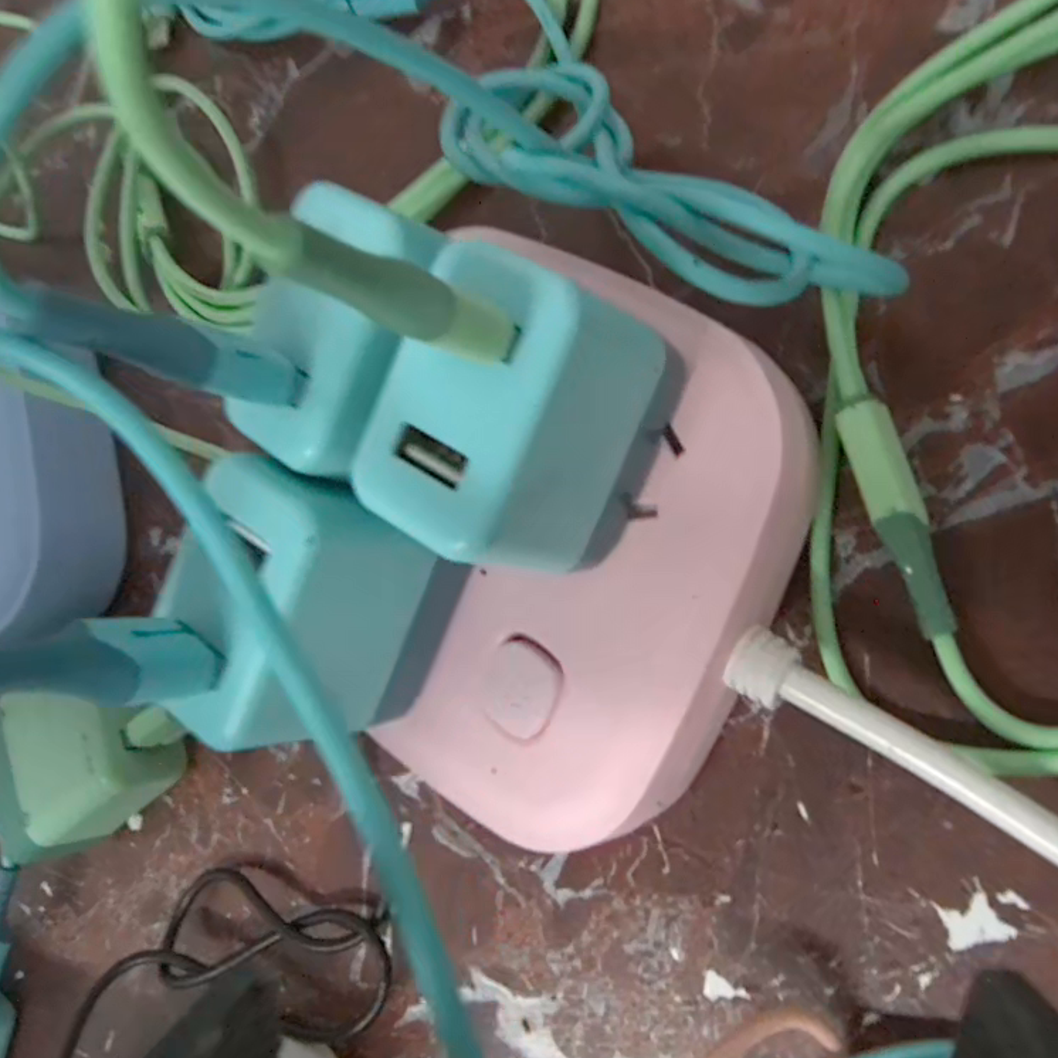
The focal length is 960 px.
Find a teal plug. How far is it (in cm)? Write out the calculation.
Pixel: (504, 454)
Edges: (459, 562), (576, 284)
Size in the image = √((576 − 459)² + (562 − 284)²) = 302 px
Physical size ≈ 3.9 cm
Depth = focal length × physical size ÷ size in the image = 960 × 3.9 ÷ 302 = 12.4 cm
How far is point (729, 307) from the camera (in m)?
0.198
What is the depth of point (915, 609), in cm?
17.5
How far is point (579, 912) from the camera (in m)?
0.200
